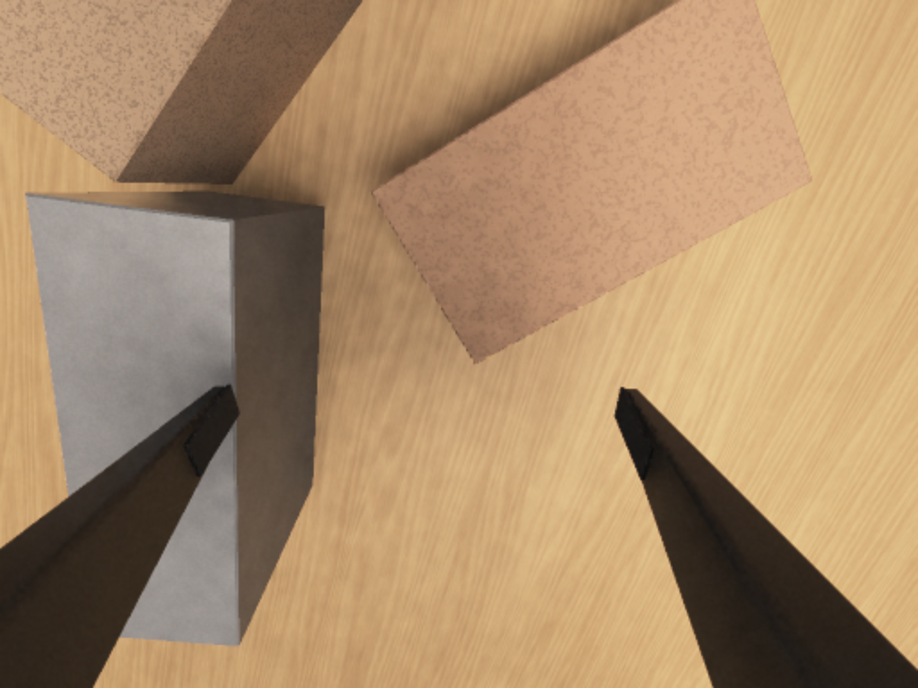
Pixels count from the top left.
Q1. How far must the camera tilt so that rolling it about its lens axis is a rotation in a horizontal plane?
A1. approximately 18°

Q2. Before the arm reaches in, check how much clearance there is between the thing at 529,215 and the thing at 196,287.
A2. approximately 3.1 cm

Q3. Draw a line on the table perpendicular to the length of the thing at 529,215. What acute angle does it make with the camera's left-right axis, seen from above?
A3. approximately 64°

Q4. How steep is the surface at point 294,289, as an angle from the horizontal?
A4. approximately 90°

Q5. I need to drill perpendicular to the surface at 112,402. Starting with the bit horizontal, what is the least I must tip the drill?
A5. approximately 90°

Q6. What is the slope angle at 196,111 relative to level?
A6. approximately 90°

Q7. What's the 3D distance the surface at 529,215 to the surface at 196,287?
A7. approximately 11.6 cm

